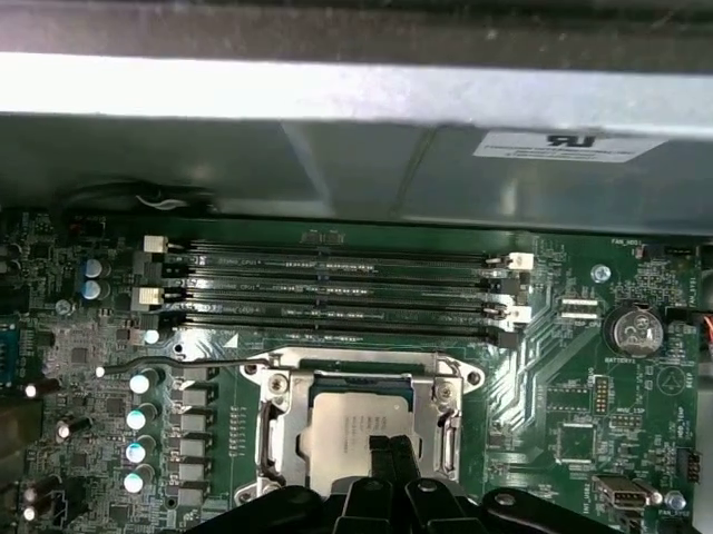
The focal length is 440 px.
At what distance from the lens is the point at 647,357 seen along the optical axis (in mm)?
183

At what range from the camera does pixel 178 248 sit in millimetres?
183

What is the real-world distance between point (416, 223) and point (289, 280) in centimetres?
5.9

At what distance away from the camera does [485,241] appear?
0.609 feet

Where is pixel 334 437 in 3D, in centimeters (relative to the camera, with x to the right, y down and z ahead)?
(-0.8, 6.7, 17.8)

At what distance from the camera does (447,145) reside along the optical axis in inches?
3.31

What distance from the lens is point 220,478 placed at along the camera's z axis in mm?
187

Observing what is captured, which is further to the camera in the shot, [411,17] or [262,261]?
[262,261]

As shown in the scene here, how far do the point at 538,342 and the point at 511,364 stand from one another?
1.5 cm

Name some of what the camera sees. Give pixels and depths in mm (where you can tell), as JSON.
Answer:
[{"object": "thin wire locking lever", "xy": [167, 361]}, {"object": "cpu cover", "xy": [270, 427], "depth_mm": 181}]

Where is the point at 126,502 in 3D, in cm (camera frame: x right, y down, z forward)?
(-9.8, 9.9, 18.7)

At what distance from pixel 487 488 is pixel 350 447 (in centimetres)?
6.2

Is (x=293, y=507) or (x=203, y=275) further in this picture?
(x=203, y=275)

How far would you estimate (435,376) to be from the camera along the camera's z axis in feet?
0.593

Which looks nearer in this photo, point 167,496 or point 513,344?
point 513,344

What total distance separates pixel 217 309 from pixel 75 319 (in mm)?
63

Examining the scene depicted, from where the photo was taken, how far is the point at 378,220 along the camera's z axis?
0.186 meters

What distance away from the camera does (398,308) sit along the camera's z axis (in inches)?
7.29
